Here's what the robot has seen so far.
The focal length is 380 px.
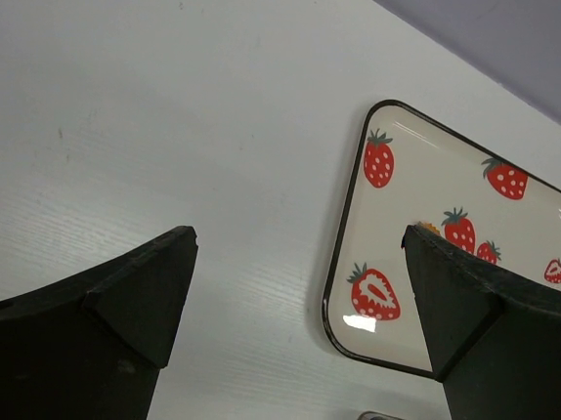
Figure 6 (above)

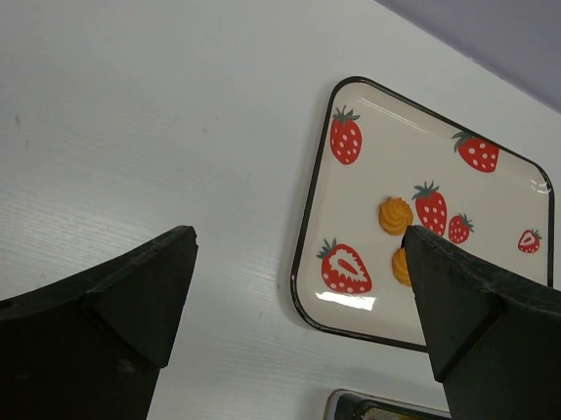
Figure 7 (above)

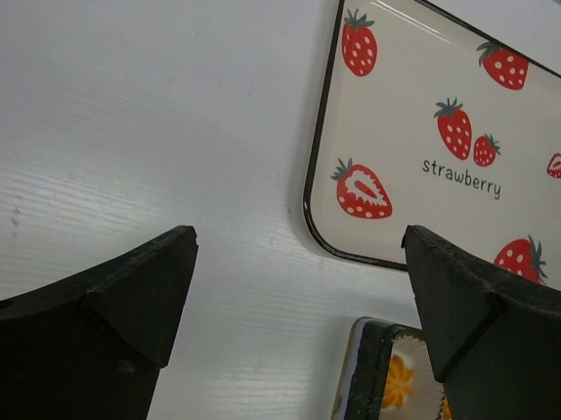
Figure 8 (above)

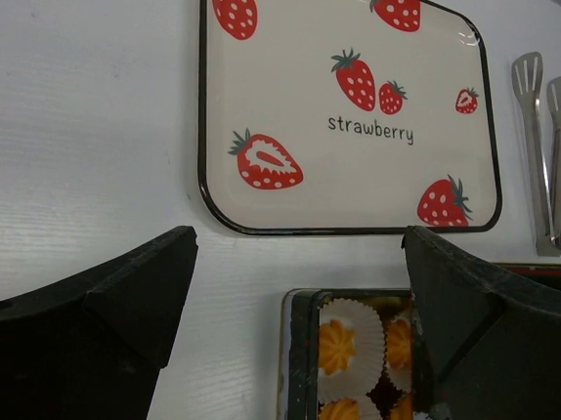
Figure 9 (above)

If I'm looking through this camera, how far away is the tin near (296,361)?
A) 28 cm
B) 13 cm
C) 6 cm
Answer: A
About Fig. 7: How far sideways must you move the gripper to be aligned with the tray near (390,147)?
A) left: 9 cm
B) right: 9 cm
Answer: B
